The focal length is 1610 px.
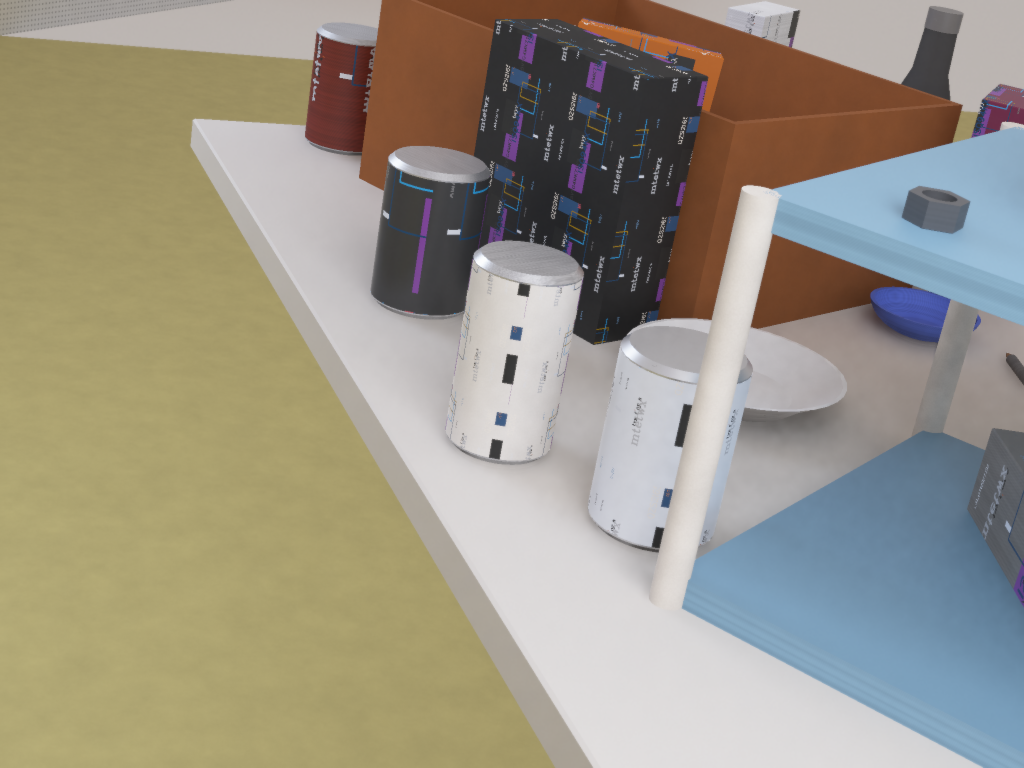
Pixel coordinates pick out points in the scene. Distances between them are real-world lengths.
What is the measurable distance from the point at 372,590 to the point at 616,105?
5.261ft

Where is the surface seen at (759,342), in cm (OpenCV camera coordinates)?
(18.2, -3.0, 118.3)

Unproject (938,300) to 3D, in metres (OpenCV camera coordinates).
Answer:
(0.356, -0.070, 1.344)

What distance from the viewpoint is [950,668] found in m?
0.80

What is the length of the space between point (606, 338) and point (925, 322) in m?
0.31

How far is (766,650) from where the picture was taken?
0.82 m

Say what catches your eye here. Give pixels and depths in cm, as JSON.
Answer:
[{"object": "can", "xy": [513, 351], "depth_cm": 93.6}]

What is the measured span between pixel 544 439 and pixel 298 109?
4.43 metres

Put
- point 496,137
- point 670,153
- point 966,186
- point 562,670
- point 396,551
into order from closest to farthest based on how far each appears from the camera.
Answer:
point 562,670, point 966,186, point 670,153, point 496,137, point 396,551

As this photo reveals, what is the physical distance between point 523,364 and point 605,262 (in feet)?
0.76

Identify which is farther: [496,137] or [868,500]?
[496,137]

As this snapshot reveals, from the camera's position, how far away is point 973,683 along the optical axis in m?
0.79

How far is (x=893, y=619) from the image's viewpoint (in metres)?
0.84

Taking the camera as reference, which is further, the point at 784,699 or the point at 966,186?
the point at 966,186

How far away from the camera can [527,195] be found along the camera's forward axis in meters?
1.20

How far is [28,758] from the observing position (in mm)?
2089

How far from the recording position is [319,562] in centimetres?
265.7

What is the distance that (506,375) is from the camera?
0.94 metres
